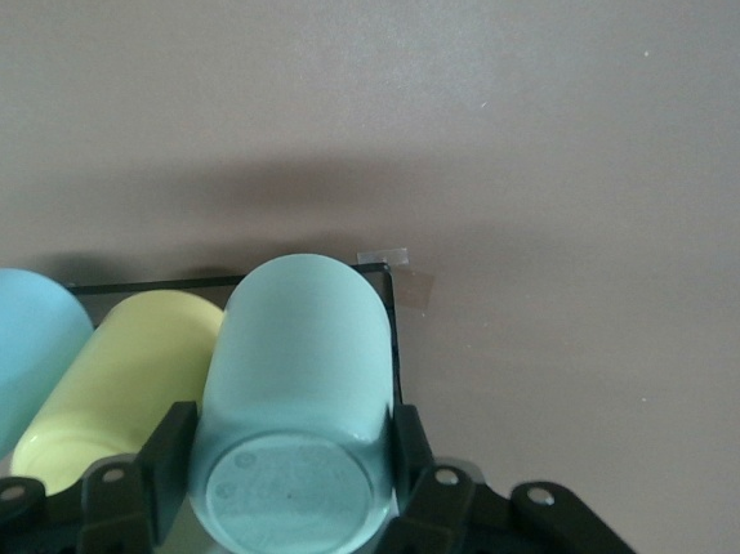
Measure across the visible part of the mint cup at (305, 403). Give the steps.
Real size ≈ 5.6 cm
Endpoints: (201, 403), (393, 403)
Size in the image = 393 - 201 = 192 px
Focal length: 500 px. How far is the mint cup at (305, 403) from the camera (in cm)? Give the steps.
Distance = focal length × real size / size in the image = 500 × 5.6 / 192 = 14.6 cm
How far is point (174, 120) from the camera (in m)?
0.286
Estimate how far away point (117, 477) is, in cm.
11.2
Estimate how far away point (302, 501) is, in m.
0.132
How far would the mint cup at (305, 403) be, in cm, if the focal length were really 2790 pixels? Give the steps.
Distance = focal length × real size / size in the image = 2790 × 5.6 / 192 = 81.4 cm
